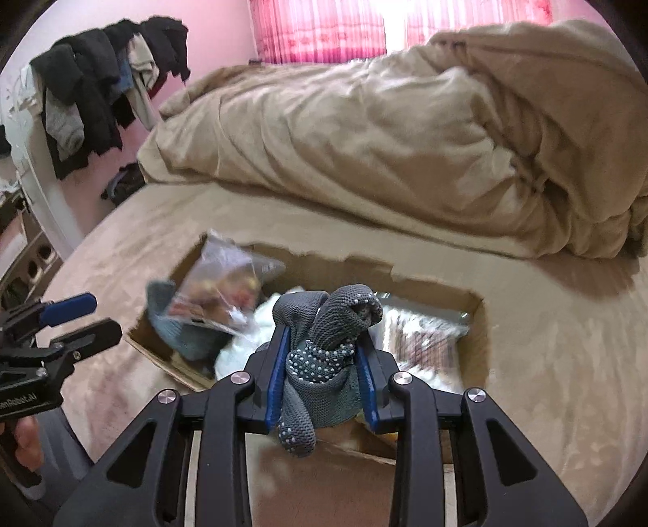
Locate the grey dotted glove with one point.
column 328, row 341

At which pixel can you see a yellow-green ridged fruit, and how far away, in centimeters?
Not in view

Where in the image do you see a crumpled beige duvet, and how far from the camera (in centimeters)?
column 405, row 133, 24.9cm

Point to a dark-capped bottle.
Dark-capped bottle not visible

